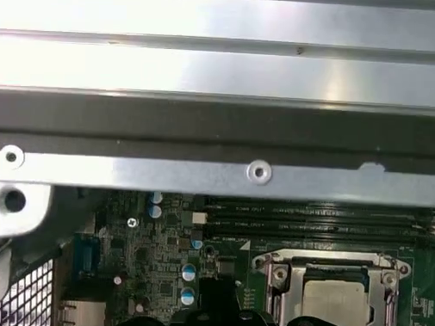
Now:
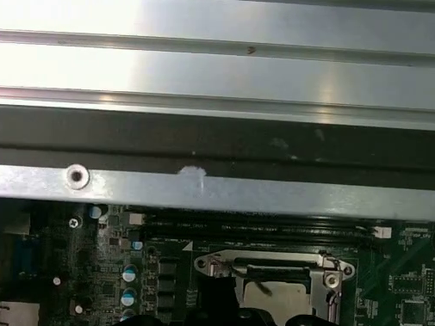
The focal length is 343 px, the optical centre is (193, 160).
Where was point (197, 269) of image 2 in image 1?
[255, 268]
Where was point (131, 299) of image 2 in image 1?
[191, 298]
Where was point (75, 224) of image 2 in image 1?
[133, 224]
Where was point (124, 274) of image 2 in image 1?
[184, 273]
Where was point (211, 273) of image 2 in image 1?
[269, 273]
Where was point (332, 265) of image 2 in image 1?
[389, 264]
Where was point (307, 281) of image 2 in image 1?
[366, 280]
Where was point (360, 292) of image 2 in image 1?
[416, 291]
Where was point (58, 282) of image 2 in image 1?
[118, 281]
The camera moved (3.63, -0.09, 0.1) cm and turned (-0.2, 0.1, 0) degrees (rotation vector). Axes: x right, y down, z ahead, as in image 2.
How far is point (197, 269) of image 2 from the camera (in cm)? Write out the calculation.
In image 1: (255, 268)
Lens distortion: small
Corrected for the turn = (255, 268) rotated by (0.2, -0.1, 0) degrees = (254, 267)
Parallax in x = 254 - 197 = 57 px
Pixels from centre = 254 - 193 = 61 px
Depth = (focal length * move right - pixels from centre * move ahead) / parallax = (343 * 3.63 - 61 * 0.1) / 57 = (1245.09 - 6.1) / 57 = 1238.99 / 57 = 21.7 cm
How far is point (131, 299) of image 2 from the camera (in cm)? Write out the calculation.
In image 1: (191, 298)
Lens distortion: small
Corrected for the turn = (191, 298) rotated by (0.2, -0.1, 0) degrees = (190, 297)
Parallax in x = 190 - 131 = 59 px
Pixels from centre = 190 - 193 = -3 px
Depth = (focal length * move right - pixels from centre * move ahead) / parallax = (343 * 3.63 - (-3) * 0.1) / 59 = (1245.09 - (-0.3)) / 59 = 1245.39 / 59 = 21.1 cm
